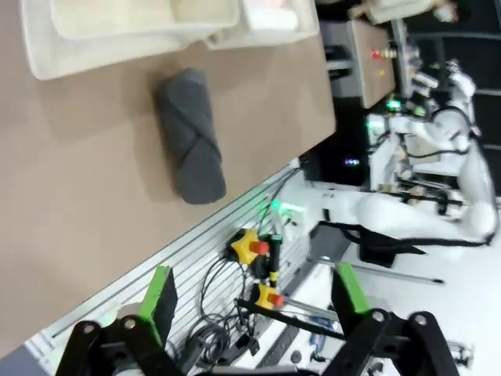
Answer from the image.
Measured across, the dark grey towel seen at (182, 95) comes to 8 centimetres.
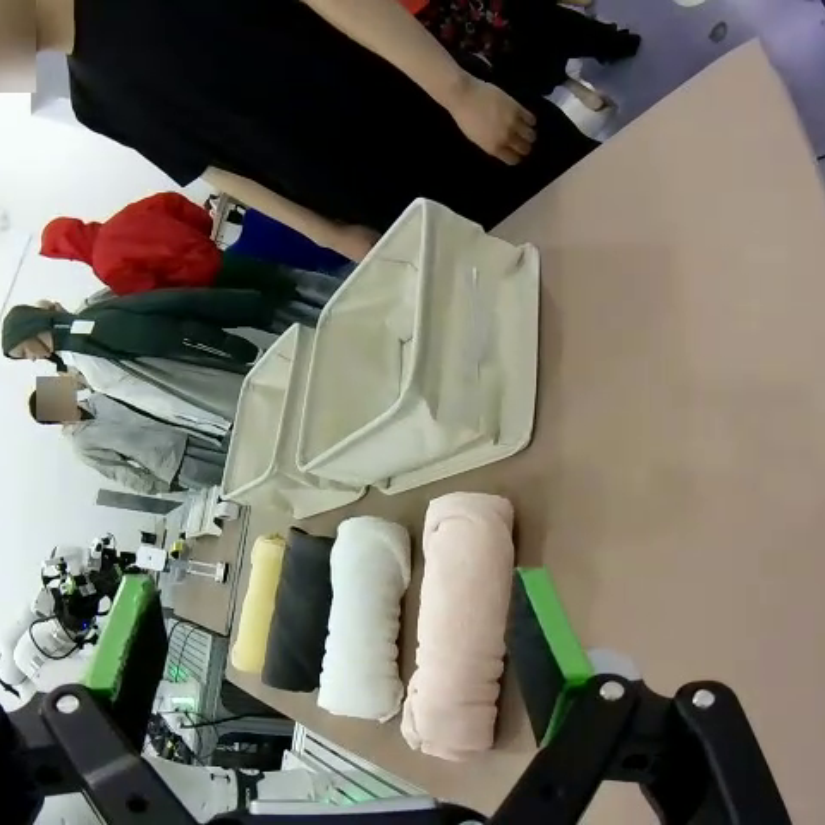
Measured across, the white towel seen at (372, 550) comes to 7 centimetres.
